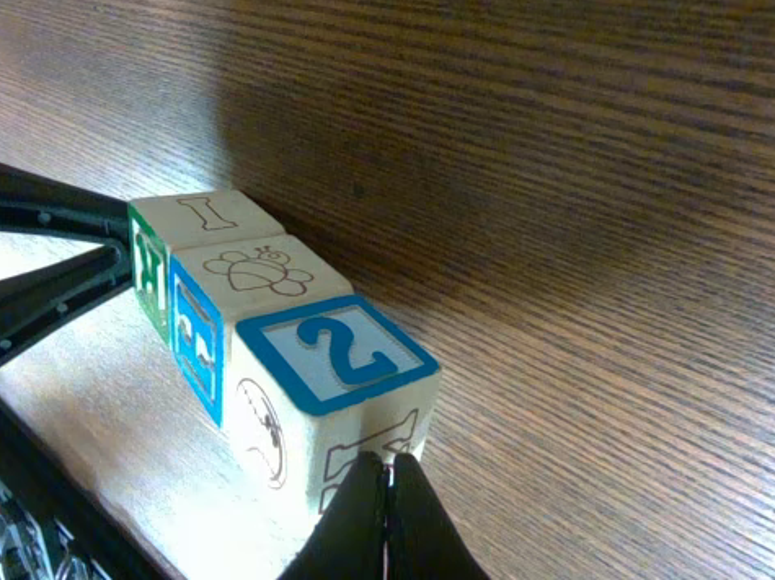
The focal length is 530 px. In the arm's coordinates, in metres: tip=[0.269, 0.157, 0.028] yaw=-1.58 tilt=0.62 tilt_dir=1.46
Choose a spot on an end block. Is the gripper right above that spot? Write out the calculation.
End block: at (338, 360)
Going straight down, the gripper lands at: (477, 385)
Gap right in the picture ≈ -0.011 m
Gap up in the picture ≈ 0.019 m
Picture right, in the arm's axes = (cos(yaw), sin(yaw)) = (cos(-1.58), sin(-1.58)) = (-0.009, -1.000)
Picture up, in the arm's axes = (-sin(yaw), cos(yaw)) = (1.000, -0.009)
Move = gap right × picture right + gap up × picture up = -0.011 × (-0.009, -1.000) + 0.019 × (1.000, -0.009) = (0.019, 0.011) m
Goal = tip + move = (0.269, 0.157) + (0.019, 0.011) = (0.288, 0.168) m
Length of the move = √(0.019² + 0.011²) = 0.022 m
Lined up (within 0.02 m)? 0.022 ≥ 0.02, so no
